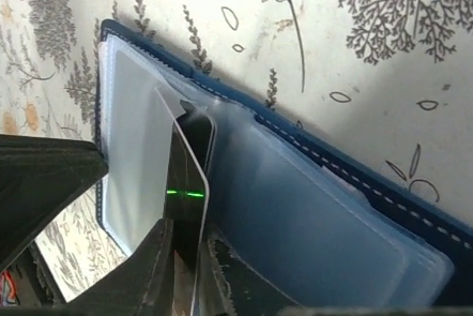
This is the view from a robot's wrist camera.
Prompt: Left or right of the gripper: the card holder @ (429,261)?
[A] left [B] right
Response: B

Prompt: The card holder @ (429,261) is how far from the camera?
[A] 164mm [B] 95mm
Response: B

